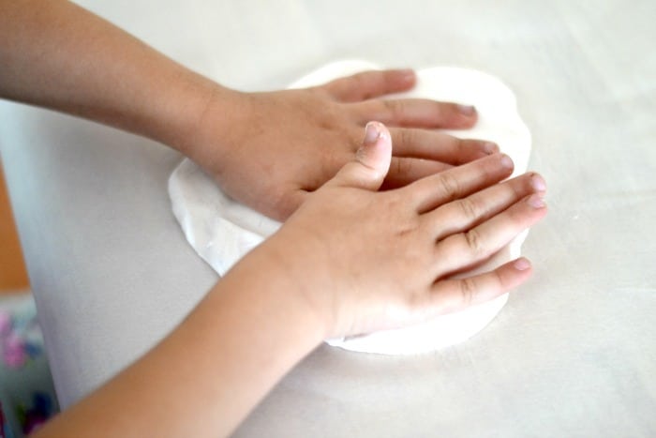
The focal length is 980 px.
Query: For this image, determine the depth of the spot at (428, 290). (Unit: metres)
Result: 0.372 m
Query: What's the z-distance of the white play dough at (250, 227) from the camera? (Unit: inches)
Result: 16.1 in
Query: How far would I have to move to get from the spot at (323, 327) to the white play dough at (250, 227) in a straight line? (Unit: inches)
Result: 2.7 in
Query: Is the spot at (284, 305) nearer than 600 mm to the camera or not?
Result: yep
